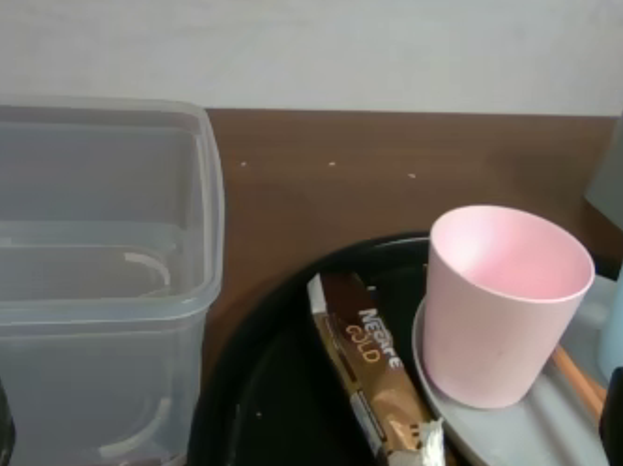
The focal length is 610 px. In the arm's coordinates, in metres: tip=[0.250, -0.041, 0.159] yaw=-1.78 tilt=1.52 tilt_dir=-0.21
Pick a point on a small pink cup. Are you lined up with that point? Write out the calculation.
Small pink cup: at (511, 264)
Where the gripper would land if lowered straight down: below the image
Error right in the image ≈ 0.120 m
Error up in the image ≈ 0.197 m
Image right, in the arm's axes = (cos(yaw), sin(yaw)) = (cos(-1.78), sin(-1.78)) = (-0.208, -0.978)
Image up, in the arm's axes = (-sin(yaw), cos(yaw)) = (0.978, -0.208)
Move = error right × image right + error up × image up = 0.120 × (-0.208, -0.978) + 0.197 × (0.978, -0.208) = (0.168, -0.158) m
Target = tip + move = (0.250, -0.041) + (0.168, -0.158) = (0.418, -0.199) m
Distance to move = √(0.168² + (-0.158)²) = 0.231 m
Lined up (within 0.02 m)? 0.231 ≥ 0.02, so no
